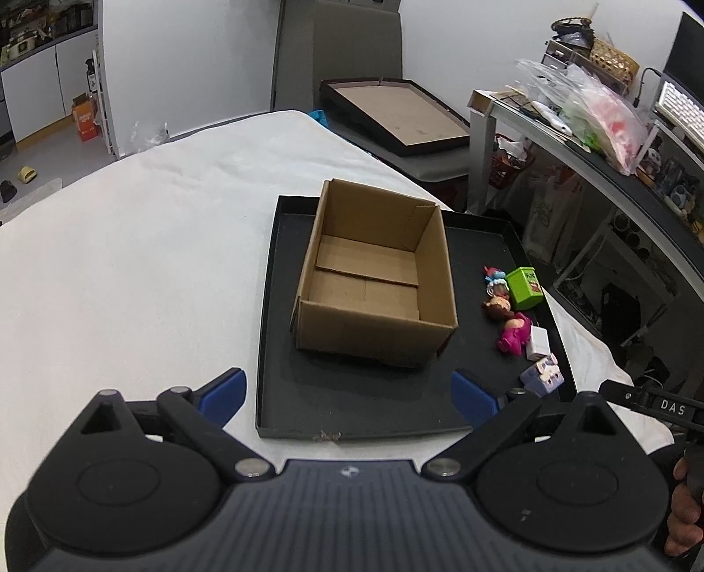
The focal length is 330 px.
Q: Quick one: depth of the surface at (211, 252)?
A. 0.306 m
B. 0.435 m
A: B.
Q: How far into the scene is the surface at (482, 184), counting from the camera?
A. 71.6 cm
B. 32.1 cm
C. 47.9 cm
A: A.
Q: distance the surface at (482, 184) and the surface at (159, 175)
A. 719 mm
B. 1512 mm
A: A.
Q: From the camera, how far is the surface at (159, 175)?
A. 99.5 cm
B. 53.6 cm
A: B.
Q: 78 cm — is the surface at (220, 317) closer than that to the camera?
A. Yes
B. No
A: A.
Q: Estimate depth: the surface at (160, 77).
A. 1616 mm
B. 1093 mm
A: B.
